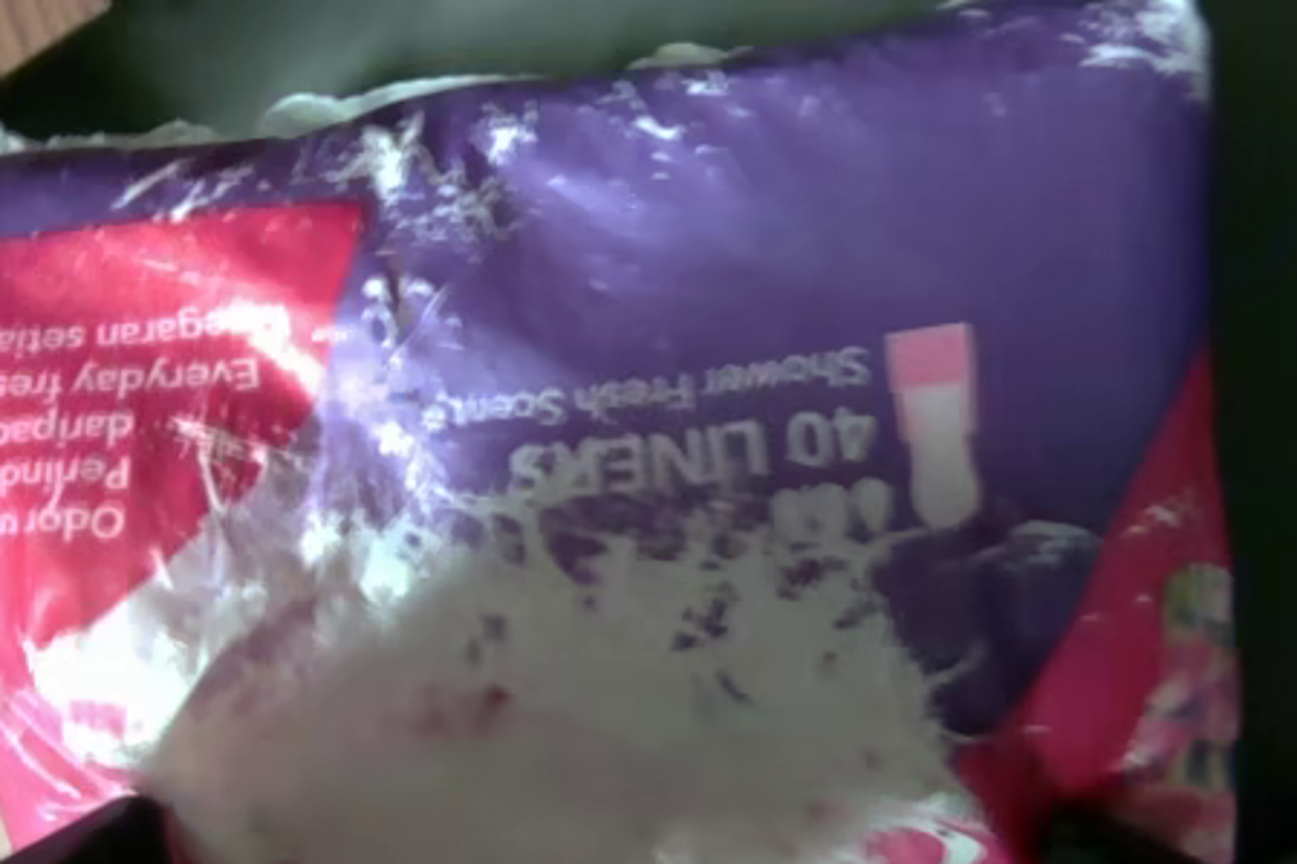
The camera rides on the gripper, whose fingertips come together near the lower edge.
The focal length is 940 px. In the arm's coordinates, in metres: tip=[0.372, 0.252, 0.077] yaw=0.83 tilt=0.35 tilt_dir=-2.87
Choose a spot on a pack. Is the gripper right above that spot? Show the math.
Pack: pixel (619, 495)
Spot straight below the gripper: (587, 852)
Error right in the image ≈ 0.003 m
Error up in the image ≈ 0.038 m
Image right, in the arm's axes = (cos(yaw), sin(yaw)) = (cos(0.83), sin(0.83)) = (0.675, 0.738)
Image up, in the arm's axes = (-sin(yaw), cos(yaw)) = (-0.738, 0.675)
Move = error right × image right + error up × image up = 0.003 × (0.675, 0.738) + 0.038 × (-0.738, 0.675) = (-0.026, 0.028) m
New position = tip + move = (0.372, 0.252) + (-0.026, 0.028) = (0.346, 0.280) m
Distance to move = √((-0.026)² + 0.028²) = 0.038 m
Lined up (within 0.02 m)? 0.038 ≥ 0.02, so no
